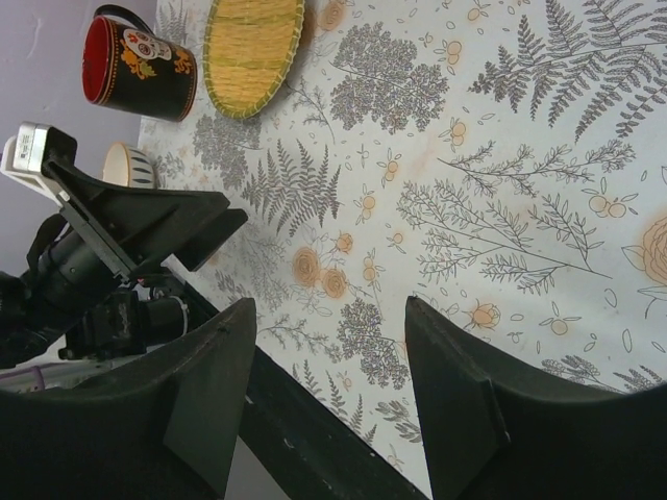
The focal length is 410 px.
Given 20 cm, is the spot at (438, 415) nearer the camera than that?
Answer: Yes
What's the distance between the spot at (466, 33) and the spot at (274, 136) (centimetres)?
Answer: 22.0
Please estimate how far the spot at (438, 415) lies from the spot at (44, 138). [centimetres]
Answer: 35.4
